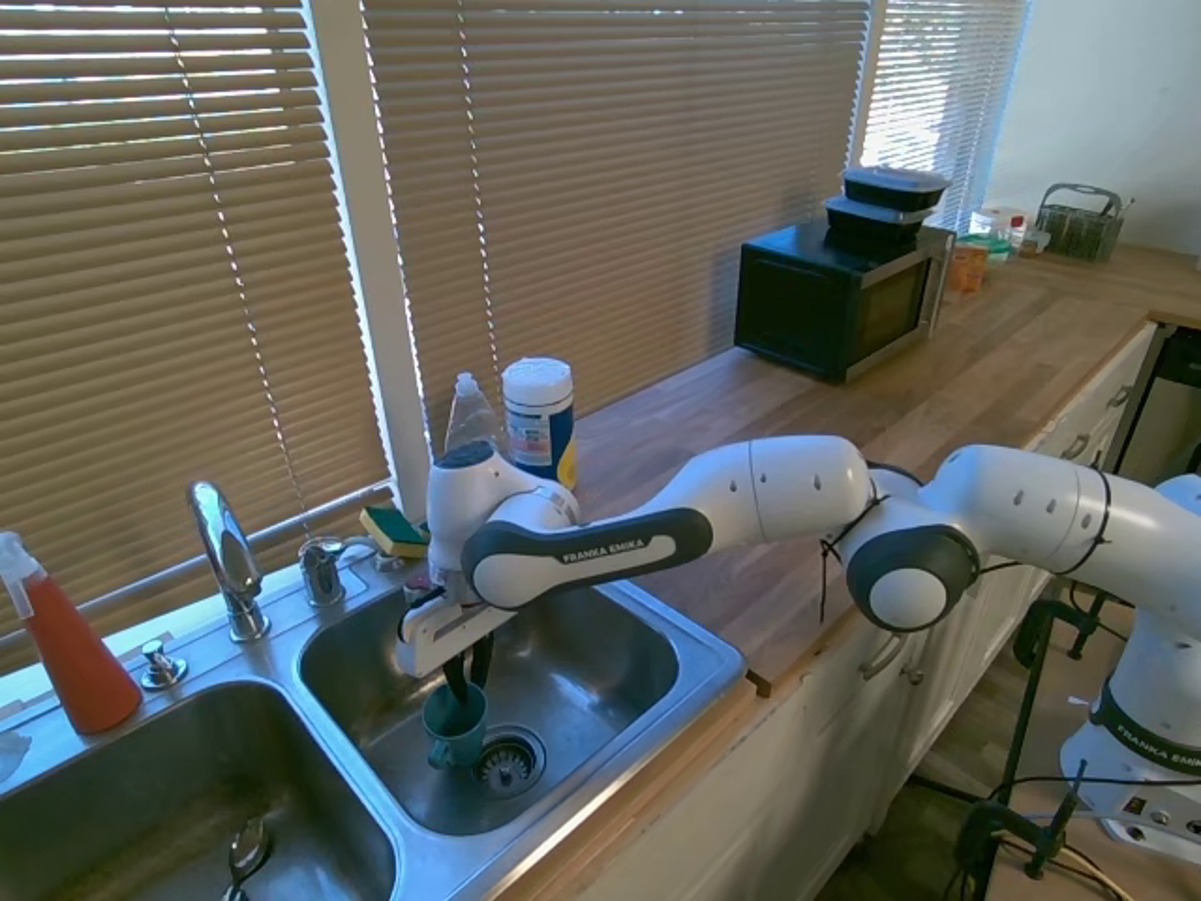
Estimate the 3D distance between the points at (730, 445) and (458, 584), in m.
0.353
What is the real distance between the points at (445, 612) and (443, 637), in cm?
3.3
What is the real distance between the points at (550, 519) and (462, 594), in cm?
16.0
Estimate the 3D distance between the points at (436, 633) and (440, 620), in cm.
1.9
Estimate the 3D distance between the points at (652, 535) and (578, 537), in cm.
7.2
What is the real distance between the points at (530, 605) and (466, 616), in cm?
17.9
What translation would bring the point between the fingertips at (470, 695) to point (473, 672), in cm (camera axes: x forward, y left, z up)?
-0.2, -0.5, 3.0
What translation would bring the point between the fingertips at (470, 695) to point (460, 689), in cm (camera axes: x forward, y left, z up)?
-3.3, 0.6, 1.8
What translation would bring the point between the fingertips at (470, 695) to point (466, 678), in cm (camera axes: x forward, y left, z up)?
-3.4, -0.1, 3.3
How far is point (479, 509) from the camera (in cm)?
84.5
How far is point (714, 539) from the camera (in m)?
0.756
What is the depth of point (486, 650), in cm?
98.2
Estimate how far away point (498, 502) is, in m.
0.854
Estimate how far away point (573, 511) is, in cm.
86.0
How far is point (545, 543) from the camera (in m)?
0.751
